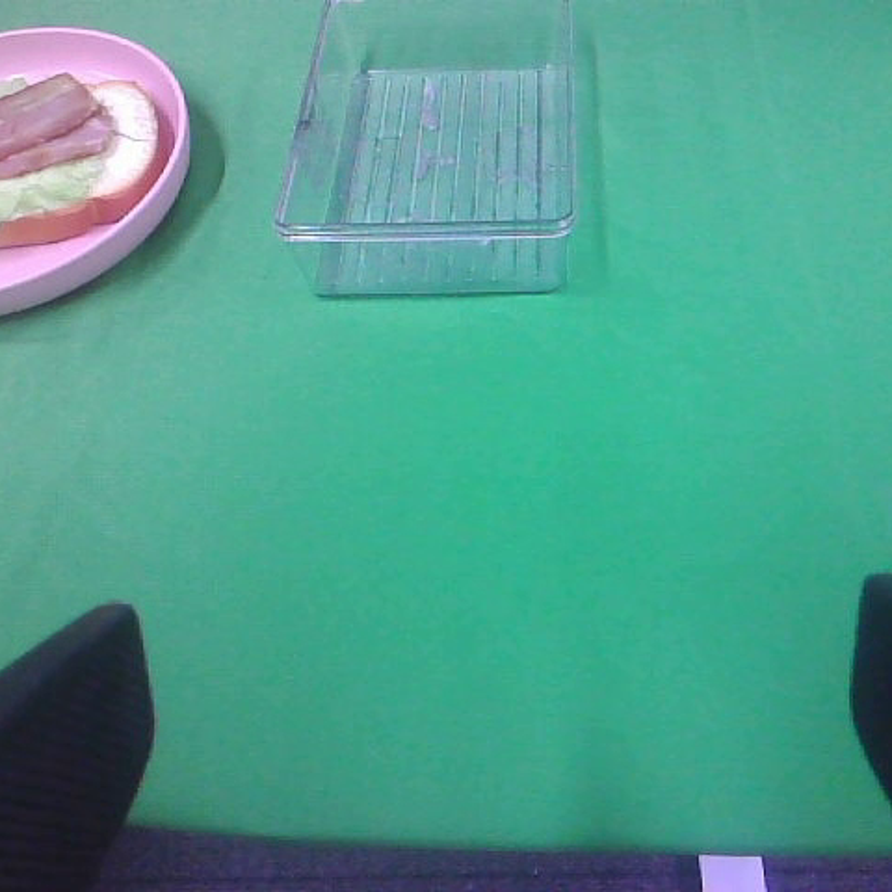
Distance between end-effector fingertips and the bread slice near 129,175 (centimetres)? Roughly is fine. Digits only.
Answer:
42
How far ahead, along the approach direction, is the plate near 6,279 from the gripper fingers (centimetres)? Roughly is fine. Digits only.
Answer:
35
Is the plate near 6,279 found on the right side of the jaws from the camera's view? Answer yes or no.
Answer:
no
